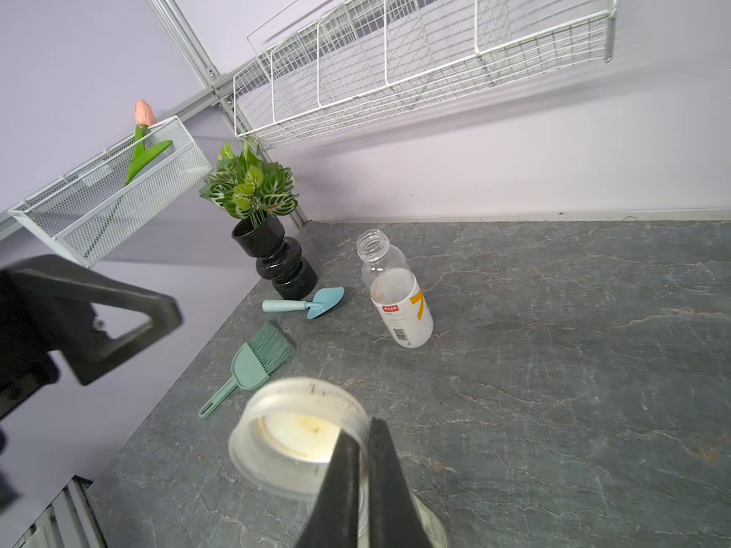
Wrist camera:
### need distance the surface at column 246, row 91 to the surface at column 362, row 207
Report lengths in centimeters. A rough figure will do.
Just about 36 centimeters.

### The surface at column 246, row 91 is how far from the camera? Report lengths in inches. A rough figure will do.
I'd estimate 27 inches.

